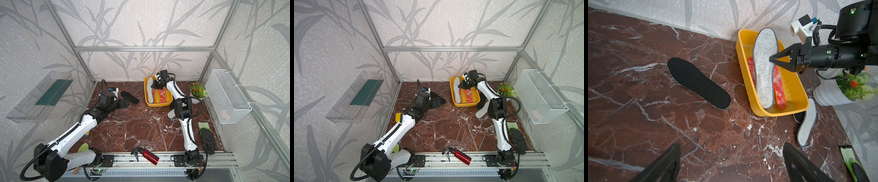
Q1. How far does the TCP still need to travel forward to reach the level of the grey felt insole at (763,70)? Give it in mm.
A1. 262 mm

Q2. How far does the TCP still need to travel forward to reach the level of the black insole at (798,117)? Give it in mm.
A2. 273 mm

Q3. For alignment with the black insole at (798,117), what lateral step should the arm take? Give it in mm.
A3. 280 mm to the right

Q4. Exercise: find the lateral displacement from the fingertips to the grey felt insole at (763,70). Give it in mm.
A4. 103 mm to the right

